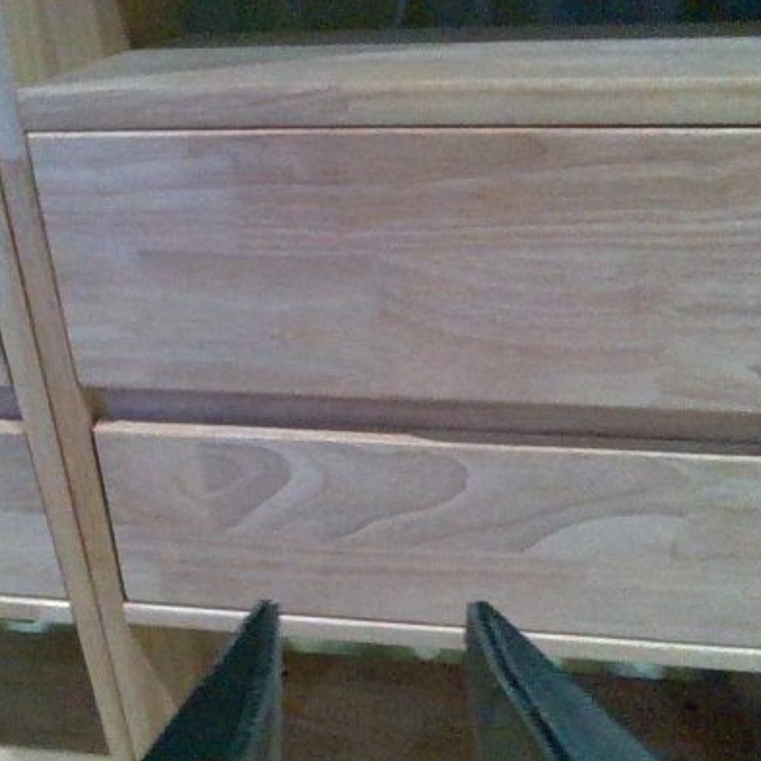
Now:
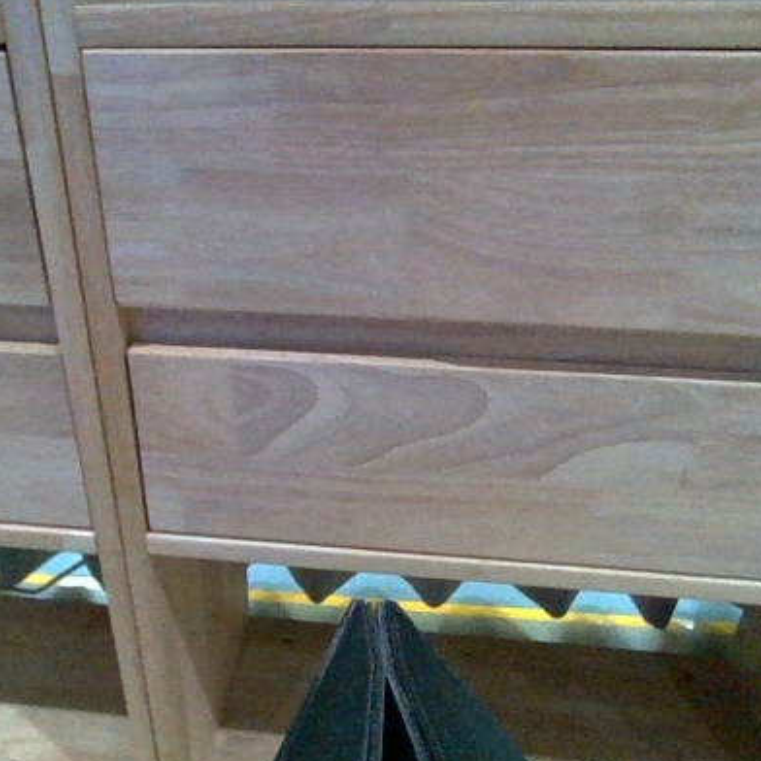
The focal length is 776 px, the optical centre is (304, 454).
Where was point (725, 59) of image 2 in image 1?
[705, 136]
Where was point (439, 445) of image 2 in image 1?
[419, 519]
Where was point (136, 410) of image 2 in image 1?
[106, 486]
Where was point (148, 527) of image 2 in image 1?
[124, 597]
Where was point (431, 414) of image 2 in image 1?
[409, 490]
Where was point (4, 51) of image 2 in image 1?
out of view
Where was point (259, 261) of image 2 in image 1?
[223, 341]
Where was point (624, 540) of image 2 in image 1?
[613, 610]
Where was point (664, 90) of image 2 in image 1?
[642, 168]
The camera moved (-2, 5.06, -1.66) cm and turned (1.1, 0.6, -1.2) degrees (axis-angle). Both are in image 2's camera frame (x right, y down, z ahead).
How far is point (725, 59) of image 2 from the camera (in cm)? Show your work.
Match in image 1: (705, 136)
Lens distortion: small
Corrected for the turn = (705, 136) rotated by (-1.1, -0.6, 1.2) degrees = (698, 163)
Shift in y = 163 - 59 = 104 px
Pixels from centre = 163 - 454 = -291 px
Depth = (focal length * move down - pixels from centre * move ahead) / shift = (776 * 5.06 - (-291) * (-1.66)) / 104 = (3926.56 - 483.06) / 104 = 3443.5 / 104 = 33.1 cm
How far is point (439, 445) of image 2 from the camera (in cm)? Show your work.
Match in image 1: (419, 519)
Lens distortion: small
Corrected for the turn = (419, 519) rotated by (-1.1, -0.6, 1.2) degrees = (409, 536)
Shift in y = 536 - 445 = 91 px
Pixels from centre = 536 - 454 = 82 px
Depth = (focal length * move down - pixels from centre * move ahead) / shift = (776 * 5.06 - 82 * (-1.66)) / 91 = (3926.56 - (-136.12)) / 91 = 4062.68 / 91 = 44.6 cm
